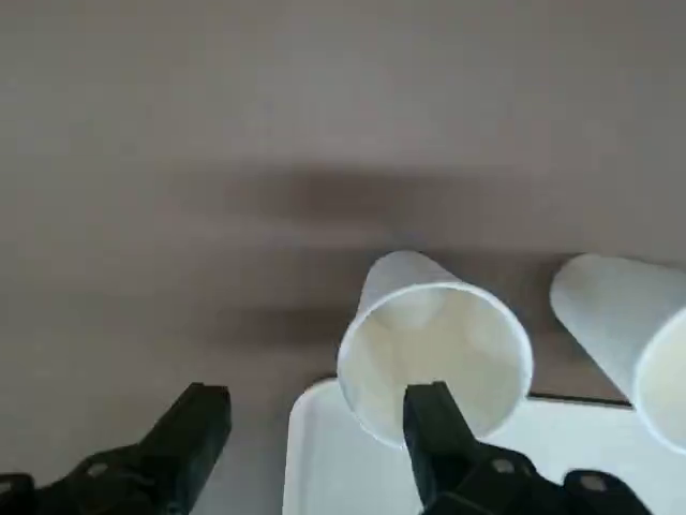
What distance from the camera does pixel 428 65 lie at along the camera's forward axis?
23.5 centimetres

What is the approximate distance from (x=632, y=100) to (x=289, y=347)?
25.7cm

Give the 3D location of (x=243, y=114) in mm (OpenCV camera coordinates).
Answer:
(-60, -87, 243)

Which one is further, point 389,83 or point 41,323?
point 41,323

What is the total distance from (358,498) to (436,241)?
7.74 inches

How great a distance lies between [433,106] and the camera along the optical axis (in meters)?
0.24

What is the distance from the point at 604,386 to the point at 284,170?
259 mm

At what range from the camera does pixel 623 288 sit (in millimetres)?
198

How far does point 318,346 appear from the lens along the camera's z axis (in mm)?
277

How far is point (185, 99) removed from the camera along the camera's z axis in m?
0.24

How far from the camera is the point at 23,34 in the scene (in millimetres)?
234

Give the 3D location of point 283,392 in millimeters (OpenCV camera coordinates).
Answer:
(-43, 90, 286)

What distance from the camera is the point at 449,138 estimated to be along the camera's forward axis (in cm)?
24.5

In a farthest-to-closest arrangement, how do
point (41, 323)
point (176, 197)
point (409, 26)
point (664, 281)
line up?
point (41, 323), point (176, 197), point (409, 26), point (664, 281)

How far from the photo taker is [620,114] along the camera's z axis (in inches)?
9.48

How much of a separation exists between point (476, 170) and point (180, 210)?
183mm

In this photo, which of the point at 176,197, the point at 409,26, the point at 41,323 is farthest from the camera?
the point at 41,323

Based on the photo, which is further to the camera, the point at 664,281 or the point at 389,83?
the point at 389,83

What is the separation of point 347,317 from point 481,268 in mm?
91

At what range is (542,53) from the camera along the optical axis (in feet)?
0.77

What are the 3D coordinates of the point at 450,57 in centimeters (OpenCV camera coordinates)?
(5.9, -11.6, 23.4)

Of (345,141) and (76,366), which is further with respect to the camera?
(76,366)

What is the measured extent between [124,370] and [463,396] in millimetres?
226
